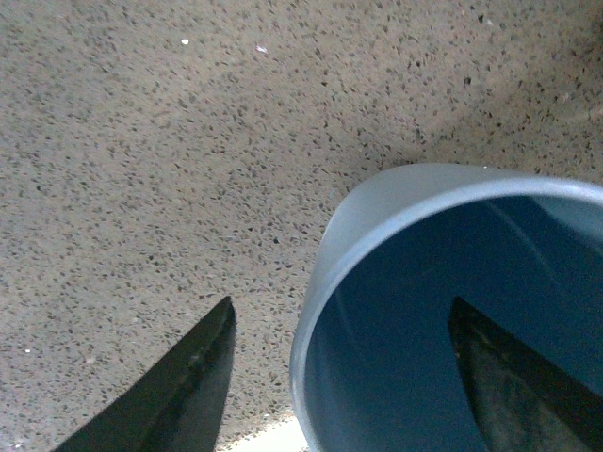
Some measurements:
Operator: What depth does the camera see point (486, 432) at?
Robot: Maybe 8.3cm.
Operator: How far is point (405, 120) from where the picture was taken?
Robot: About 16.2cm.
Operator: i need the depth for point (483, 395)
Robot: Point (483, 395) sits about 8.3cm away.
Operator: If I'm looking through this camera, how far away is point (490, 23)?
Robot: Around 15.3cm.
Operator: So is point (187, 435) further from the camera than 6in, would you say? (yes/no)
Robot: No.
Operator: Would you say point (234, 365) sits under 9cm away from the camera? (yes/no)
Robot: No.
